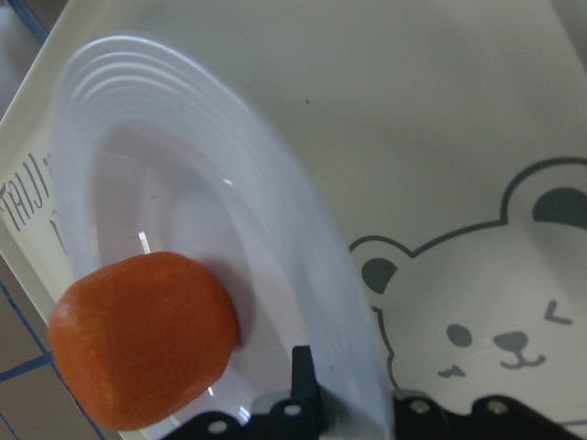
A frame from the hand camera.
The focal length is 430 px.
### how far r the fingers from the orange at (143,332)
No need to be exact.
Around 7cm, I'd say.

